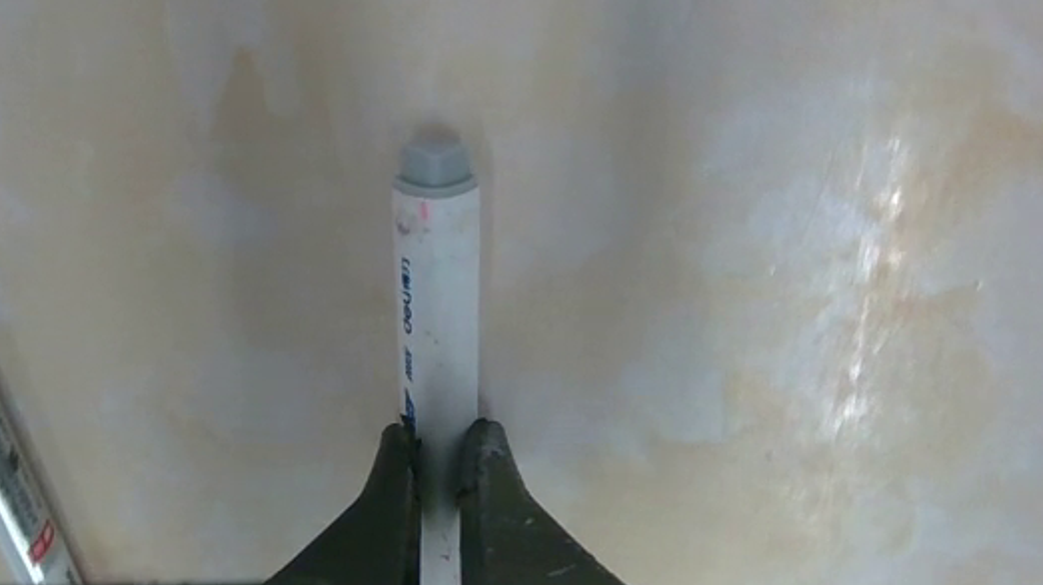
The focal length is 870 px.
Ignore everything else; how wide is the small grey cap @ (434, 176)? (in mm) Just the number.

11

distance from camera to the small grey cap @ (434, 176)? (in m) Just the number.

0.132

